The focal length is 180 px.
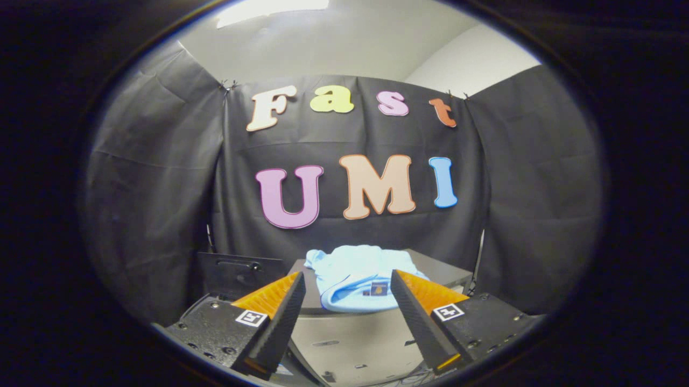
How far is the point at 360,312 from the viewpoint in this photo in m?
0.216

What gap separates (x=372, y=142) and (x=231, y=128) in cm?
73.0

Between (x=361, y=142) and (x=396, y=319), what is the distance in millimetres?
738

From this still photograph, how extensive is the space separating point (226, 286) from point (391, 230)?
72.3cm

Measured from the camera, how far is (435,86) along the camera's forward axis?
43.80 inches

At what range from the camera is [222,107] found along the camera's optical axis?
0.654 meters

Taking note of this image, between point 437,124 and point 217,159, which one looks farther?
point 437,124

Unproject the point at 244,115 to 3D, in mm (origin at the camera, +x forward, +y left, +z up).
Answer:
(696, 551, 513)

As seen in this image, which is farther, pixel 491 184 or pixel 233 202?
pixel 491 184

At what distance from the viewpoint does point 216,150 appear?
2.100 feet

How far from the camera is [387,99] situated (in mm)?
785

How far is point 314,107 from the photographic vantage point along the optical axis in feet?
2.440

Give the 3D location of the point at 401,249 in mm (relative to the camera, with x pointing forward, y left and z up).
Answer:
(740, -232, -249)

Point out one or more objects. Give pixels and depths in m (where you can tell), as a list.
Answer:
- booth wall (155, 177)
- smooth dark desk (436, 271): 0.319 m
- garment (358, 276): 0.266 m

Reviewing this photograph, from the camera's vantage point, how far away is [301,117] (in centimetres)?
72.9

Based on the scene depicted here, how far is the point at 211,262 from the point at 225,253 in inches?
8.61

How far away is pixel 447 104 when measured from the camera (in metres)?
0.830
